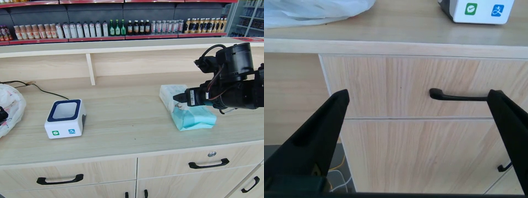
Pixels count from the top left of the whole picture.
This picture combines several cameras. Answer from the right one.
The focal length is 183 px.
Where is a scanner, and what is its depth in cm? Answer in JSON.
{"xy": [478, 10], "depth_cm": 28.4}
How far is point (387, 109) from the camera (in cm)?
31.2
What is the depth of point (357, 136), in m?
0.36
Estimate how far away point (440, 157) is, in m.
0.44
